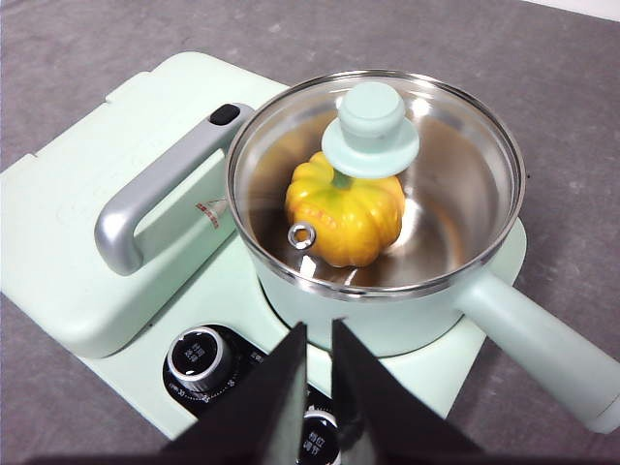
[request] In this picture, how far from the camera is the pumpkin @ [346, 214]?
[reply] 27.0 cm
[request] The point at [370, 49] farther than the point at [108, 372] by?
[reply] 26.8 cm
[request] What's the camera's distance to the steamer @ [387, 321]?
[reply] 22.0 cm
[request] Say the depth of the point at [257, 348].
[reply] 27.5 cm
[request] please estimate depth for the point at [26, 400]
[reply] 32.4 cm
[request] Checking: how far is the point at [50, 448] from my camera right now?
[reply] 30.3 cm
